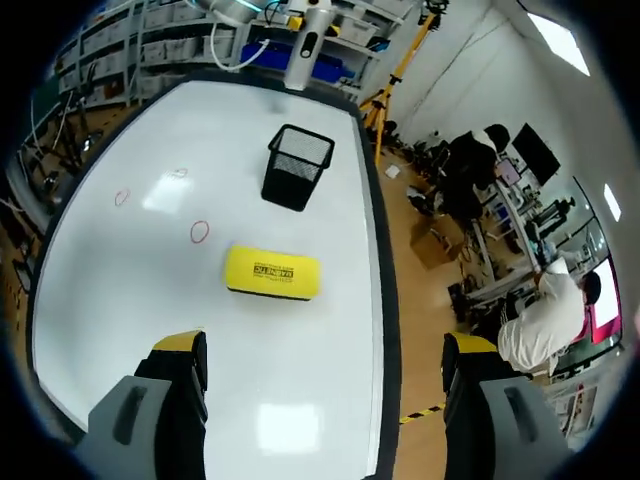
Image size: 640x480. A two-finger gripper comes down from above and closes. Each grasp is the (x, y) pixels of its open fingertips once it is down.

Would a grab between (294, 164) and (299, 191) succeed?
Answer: Yes

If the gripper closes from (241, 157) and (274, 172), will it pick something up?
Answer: No

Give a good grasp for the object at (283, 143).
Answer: [[267, 150], [327, 172]]

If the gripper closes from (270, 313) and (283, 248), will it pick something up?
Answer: Yes

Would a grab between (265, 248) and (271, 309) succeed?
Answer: Yes

